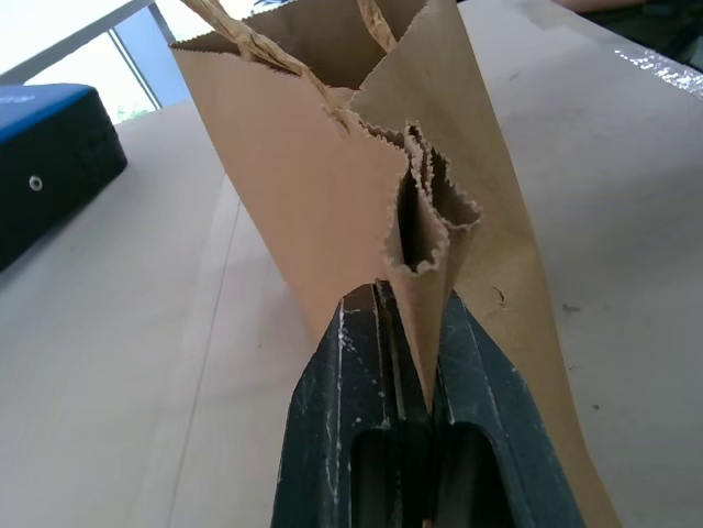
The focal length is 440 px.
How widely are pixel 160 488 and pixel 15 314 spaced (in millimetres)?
251

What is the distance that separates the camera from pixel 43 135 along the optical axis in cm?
43.5

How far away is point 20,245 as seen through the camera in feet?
1.392

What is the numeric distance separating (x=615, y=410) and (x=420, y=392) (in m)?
0.142

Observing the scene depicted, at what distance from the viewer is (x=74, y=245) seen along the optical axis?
415 mm

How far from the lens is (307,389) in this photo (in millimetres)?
63

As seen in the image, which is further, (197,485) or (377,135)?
(197,485)

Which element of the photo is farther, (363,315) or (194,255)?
(194,255)

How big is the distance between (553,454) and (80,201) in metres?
0.553

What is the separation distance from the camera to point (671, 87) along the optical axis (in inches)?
12.18

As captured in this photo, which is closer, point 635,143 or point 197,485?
point 197,485

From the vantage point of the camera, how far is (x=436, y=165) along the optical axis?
0.230 ft

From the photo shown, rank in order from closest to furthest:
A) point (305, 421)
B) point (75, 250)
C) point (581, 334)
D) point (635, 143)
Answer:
point (305, 421), point (581, 334), point (635, 143), point (75, 250)

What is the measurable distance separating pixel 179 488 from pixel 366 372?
187 millimetres

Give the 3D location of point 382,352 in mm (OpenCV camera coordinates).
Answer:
(5, 13, 65)

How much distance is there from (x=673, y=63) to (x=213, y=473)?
42.4 cm

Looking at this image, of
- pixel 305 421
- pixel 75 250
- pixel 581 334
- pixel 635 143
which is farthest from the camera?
pixel 75 250

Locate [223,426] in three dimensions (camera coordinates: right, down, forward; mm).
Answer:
(-65, 82, 218)

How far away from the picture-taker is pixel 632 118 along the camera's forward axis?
296 millimetres

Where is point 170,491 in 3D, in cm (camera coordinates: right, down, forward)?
(-8.6, 10.7, 20.2)

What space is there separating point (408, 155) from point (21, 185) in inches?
19.02

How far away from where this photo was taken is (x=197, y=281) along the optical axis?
12.29 inches

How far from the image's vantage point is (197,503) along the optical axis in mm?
195
